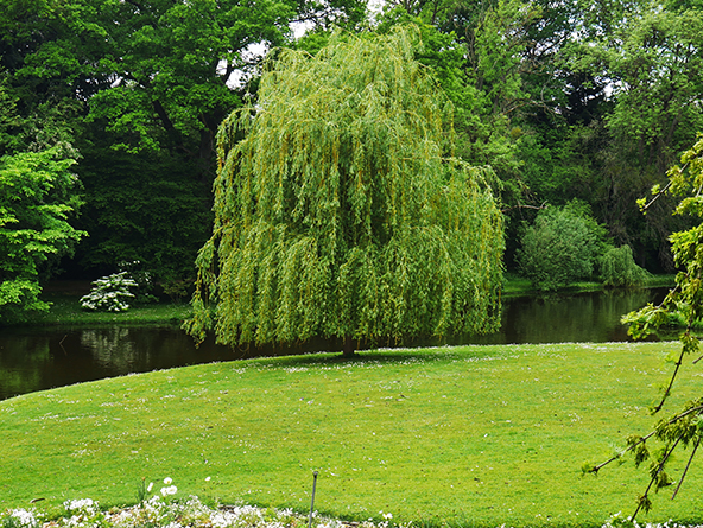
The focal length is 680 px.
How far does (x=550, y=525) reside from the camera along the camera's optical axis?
596 centimetres

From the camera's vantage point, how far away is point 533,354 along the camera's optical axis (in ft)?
52.0

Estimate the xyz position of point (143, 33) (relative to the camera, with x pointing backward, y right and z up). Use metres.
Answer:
(-29.44, -9.18, 10.15)

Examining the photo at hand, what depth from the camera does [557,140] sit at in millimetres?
47297

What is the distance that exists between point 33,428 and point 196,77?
23.2 meters

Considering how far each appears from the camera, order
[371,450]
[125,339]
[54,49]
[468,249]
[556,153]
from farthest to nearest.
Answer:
[556,153] → [54,49] → [125,339] → [468,249] → [371,450]

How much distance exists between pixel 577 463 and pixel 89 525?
16.6 feet

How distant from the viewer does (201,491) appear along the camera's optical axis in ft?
23.3

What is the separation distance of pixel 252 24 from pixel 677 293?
28494mm

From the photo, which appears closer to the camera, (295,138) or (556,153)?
(295,138)

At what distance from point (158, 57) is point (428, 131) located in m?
19.5

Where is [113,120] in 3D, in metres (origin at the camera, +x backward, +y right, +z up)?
(-32.12, -11.38, 6.87)

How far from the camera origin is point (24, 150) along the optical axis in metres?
27.7

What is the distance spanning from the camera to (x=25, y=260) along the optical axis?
2574cm

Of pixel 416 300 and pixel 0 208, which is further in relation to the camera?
pixel 0 208

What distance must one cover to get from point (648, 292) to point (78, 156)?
99.7ft

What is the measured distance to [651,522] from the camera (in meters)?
6.00

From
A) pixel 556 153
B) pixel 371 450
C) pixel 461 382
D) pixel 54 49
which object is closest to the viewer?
pixel 371 450

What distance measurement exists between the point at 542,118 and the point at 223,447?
45.3 metres

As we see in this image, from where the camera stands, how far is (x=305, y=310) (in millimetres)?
13961

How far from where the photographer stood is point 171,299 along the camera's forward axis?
31783mm

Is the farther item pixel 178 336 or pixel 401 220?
pixel 178 336

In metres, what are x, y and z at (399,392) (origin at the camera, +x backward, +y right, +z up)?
(-11.89, 0.83, -2.22)
